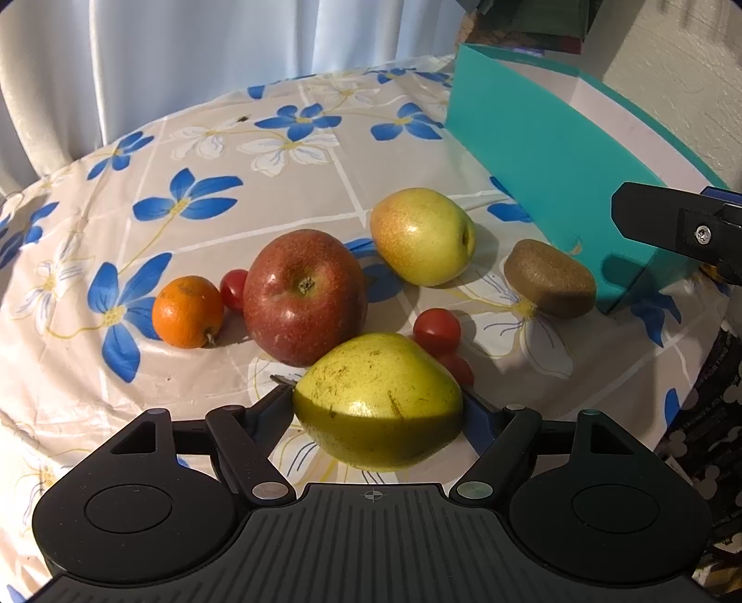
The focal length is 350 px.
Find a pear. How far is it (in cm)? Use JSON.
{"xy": [378, 401], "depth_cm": 11.3}
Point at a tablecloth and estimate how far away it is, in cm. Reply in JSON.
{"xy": [140, 370], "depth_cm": 17.4}
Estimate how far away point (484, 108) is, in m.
0.288
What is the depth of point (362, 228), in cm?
25.3
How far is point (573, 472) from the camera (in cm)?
6.0
